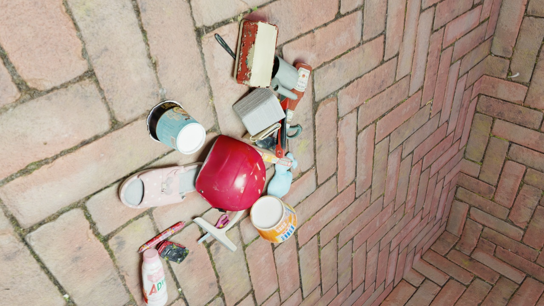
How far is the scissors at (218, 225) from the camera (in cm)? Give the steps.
Edges: (227, 213), (198, 244)
Physical size across the line of sight ≈ 13.3 cm
Size in pixels = sqrt((227 - 198)^2 + (244 - 213)^2) = 42 px
Focal length ≈ 390 px
Distance = focal length * physical size / size in pixels = 390 * 13.3 / 42 = 123.5 cm
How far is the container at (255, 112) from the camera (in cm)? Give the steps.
Edges: (241, 121), (276, 97)
Physical size across the line of sight ≈ 12.3 cm
Size in pixels = sqrt((276 - 241)^2 + (121 - 97)^2) = 42 px
Distance = focal length * physical size / size in pixels = 390 * 12.3 / 42 = 114.2 cm
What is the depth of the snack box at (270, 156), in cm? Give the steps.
Edges: (252, 147), (292, 160)
Physical size across the line of sight ≈ 13.6 cm
Size in pixels = sqrt((292 - 252)^2 + (160 - 147)^2) = 42 px
Distance = focal length * physical size / size in pixels = 390 * 13.6 / 42 = 126.3 cm
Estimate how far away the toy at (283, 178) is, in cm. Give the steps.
Edges: (290, 152), (275, 196)
Physical size across the line of sight ≈ 16.3 cm
Size in pixels = sqrt((290 - 275)^2 + (196 - 152)^2) = 46 px
Distance = focal length * physical size / size in pixels = 390 * 16.3 / 46 = 138.2 cm
